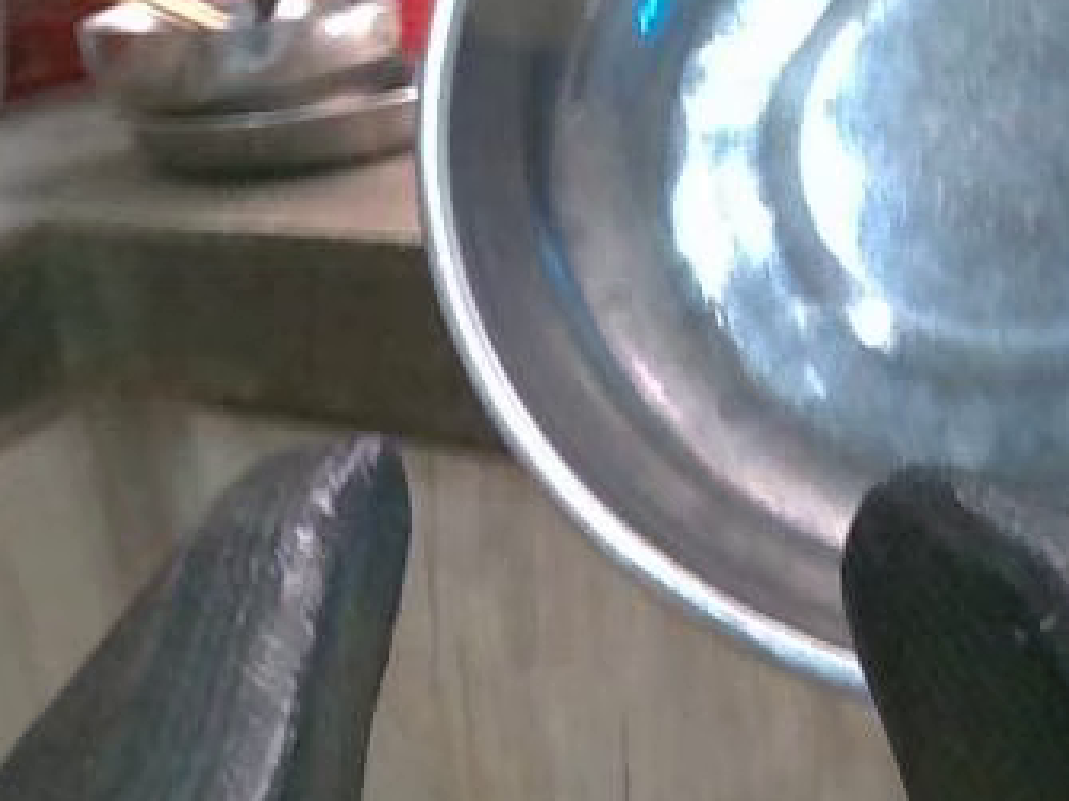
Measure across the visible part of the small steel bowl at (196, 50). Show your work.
Actual span ≈ 14.7 cm
Edges: (83, 62), (401, 31)
Apparent span = √((401 − 83)² + (62 − 31)²) = 320 px
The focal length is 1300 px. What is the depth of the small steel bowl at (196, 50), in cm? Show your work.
Distance = focal length × actual span ÷ apparent span = 1300 × 14.7 ÷ 320 = 59.7 cm
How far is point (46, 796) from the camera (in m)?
0.061
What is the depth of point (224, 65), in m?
0.559
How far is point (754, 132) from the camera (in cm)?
18.0
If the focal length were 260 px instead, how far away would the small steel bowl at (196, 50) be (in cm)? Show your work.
Distance = focal length × actual span ÷ apparent span = 260 × 14.7 ÷ 320 = 11.9 cm
